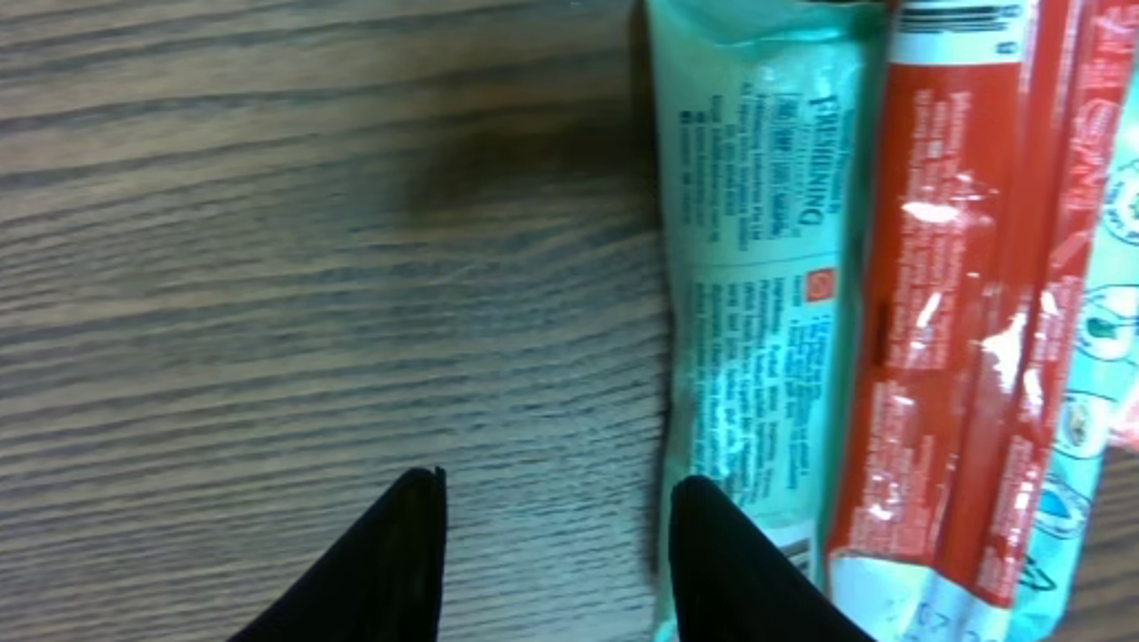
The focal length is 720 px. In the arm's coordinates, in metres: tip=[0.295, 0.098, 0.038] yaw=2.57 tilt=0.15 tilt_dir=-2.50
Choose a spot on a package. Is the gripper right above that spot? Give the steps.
Package: pixel (764, 58)
Where the gripper would land: (552, 359)
Gap right in the image ~ 0.029 m
Gap up in the image ~ 0.057 m
Image right, in the arm's axes = (cos(yaw), sin(yaw)) = (cos(2.57), sin(2.57)) = (-0.841, 0.541)
Image up, in the arm's axes = (-sin(yaw), cos(yaw)) = (-0.541, -0.841)
Move = gap right * image right + gap up * image up = 0.029 * (-0.841, 0.541) + 0.057 * (-0.541, -0.841) = (-0.055, -0.032) m
Target = tip + move = (0.295, 0.098) + (-0.055, -0.032) = (0.240, 0.066) m
Distance to move = sqrt((-0.055)**2 + (-0.032)**2) = 0.064 m
Lined up (within 0.02 m)? 0.064 >= 0.02, so no
